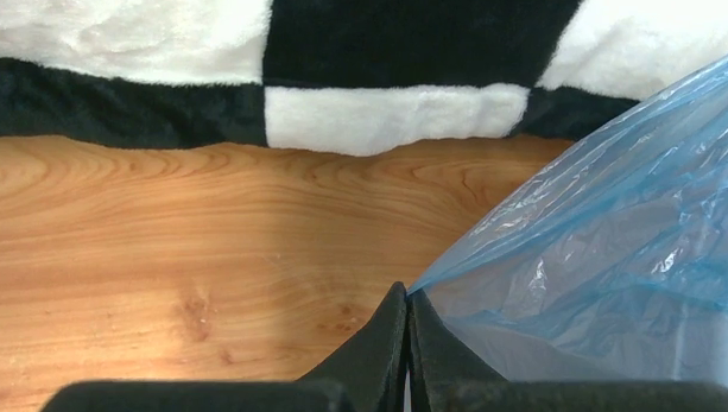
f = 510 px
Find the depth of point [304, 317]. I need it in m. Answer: approximately 0.330 metres
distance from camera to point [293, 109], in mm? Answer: approximately 257 millimetres
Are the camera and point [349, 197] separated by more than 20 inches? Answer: no
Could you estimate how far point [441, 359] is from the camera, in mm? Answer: approximately 88 millimetres
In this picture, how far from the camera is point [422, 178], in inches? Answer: approximately 14.7 inches
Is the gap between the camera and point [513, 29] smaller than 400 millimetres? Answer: yes
